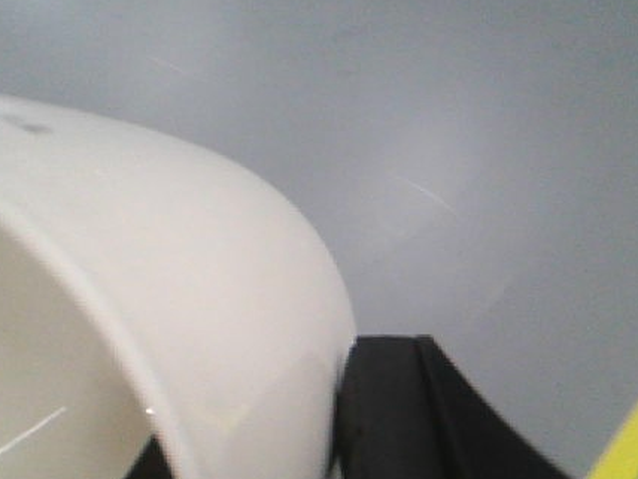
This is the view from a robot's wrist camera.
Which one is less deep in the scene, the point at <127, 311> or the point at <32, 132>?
point at <127, 311>
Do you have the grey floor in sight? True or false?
true
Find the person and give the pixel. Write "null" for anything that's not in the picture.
null
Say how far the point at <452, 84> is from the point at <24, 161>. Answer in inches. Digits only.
66.0
